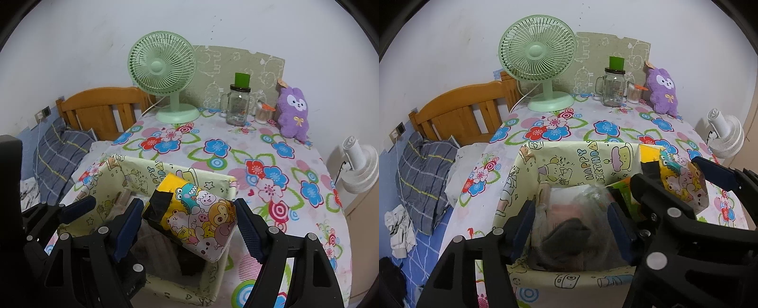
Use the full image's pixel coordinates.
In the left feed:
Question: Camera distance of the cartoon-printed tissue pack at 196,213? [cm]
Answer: 10.5

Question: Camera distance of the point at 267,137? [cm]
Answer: 43.7

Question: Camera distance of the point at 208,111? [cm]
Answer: 59.1

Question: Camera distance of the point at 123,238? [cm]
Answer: 7.2

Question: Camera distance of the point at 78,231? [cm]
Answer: 14.3

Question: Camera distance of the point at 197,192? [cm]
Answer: 11.7

